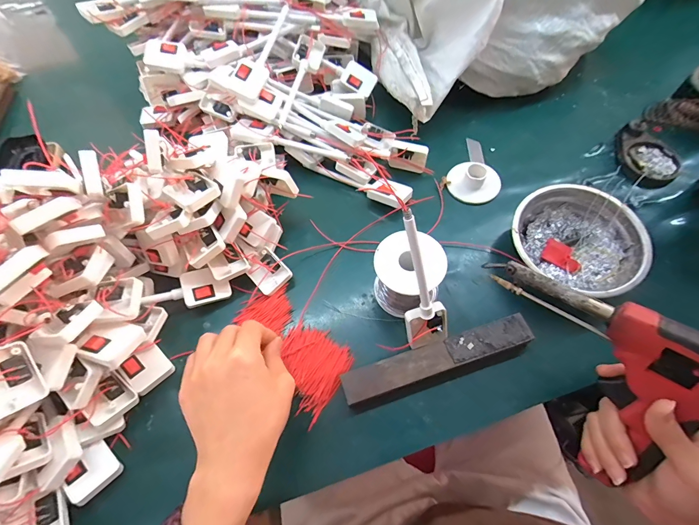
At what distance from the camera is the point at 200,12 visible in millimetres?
460

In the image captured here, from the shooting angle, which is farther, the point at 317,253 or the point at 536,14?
the point at 536,14

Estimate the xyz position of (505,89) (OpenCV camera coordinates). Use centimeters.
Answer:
(23.0, -25.5, 49.5)

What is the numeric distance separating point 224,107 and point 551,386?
1.614ft

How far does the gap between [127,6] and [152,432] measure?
1.763 ft

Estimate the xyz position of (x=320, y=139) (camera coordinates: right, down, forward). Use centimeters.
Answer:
(-3.7, -16.1, 43.9)

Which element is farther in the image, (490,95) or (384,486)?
(490,95)

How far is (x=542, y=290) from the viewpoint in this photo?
28.9cm

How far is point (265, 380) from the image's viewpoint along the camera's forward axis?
24.5 cm

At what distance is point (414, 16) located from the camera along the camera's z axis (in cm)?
47.9

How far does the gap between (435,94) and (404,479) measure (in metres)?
0.513

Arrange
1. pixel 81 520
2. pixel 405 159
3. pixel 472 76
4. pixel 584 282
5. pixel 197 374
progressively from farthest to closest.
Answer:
pixel 472 76
pixel 405 159
pixel 584 282
pixel 81 520
pixel 197 374

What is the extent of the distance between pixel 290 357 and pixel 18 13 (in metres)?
0.901

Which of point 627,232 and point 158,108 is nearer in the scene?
point 627,232

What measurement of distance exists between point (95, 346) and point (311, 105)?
38.0cm

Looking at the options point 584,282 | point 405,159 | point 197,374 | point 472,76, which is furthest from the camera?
point 472,76

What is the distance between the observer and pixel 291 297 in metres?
0.383

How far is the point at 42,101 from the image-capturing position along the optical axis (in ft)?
2.283

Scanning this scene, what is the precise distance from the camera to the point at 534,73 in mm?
472

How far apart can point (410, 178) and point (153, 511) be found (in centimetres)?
44.6

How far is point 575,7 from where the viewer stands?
453 millimetres

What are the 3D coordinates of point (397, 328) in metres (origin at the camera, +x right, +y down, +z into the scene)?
(0.050, 0.069, 0.348)

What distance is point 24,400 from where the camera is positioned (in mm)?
249
